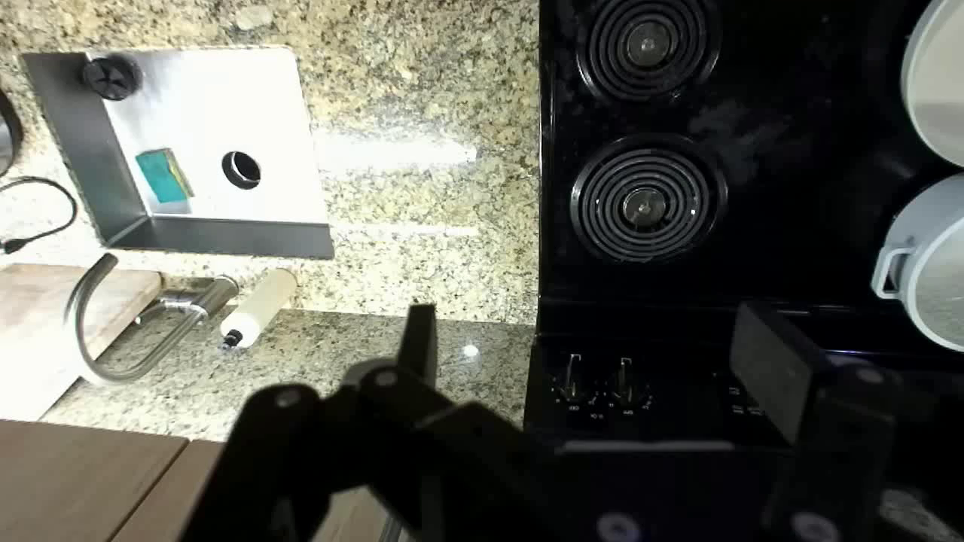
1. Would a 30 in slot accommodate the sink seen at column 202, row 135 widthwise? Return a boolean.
True
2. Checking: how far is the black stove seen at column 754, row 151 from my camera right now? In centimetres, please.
76.4 cm or so.
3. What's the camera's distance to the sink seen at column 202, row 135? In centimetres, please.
95.0 cm, roughly.
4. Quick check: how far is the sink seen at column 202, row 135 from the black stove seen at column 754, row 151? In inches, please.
roughly 34.6 in
